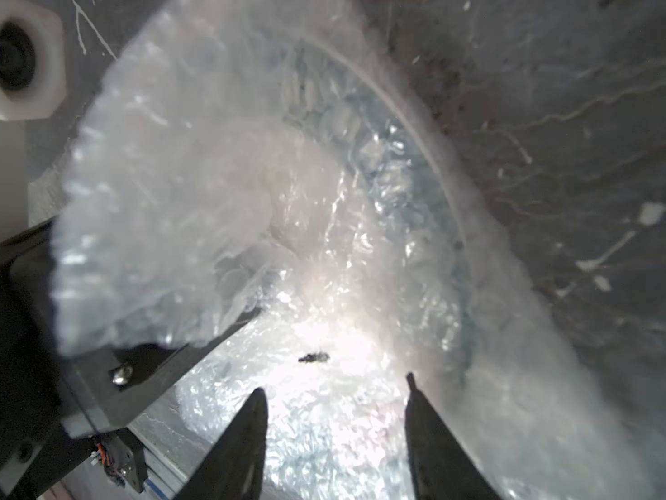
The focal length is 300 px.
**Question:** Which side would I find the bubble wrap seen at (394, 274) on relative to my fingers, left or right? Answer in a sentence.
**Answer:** Relative to my fingers, the bubble wrap is on my right.

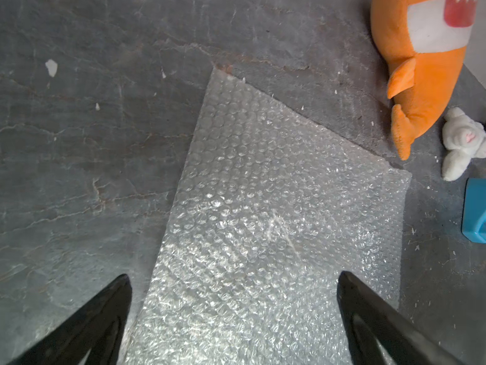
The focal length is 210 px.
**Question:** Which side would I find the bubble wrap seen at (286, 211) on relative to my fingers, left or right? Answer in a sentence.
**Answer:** Relative to my fingers, the bubble wrap is on my right.

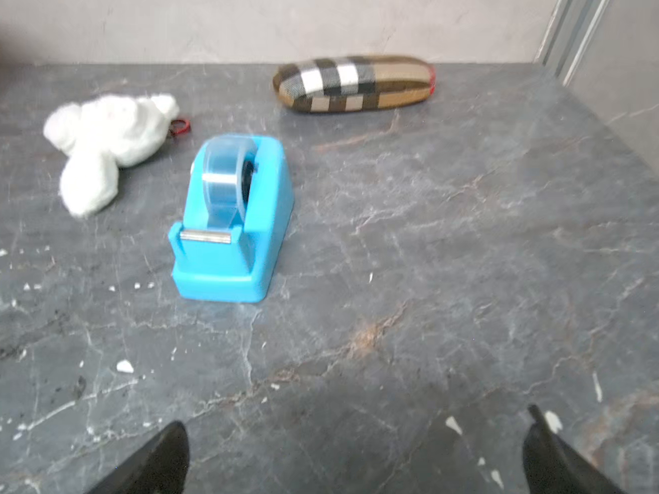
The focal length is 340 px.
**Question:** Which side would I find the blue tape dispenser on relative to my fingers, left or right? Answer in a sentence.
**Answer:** Relative to my fingers, the blue tape dispenser is on my left.

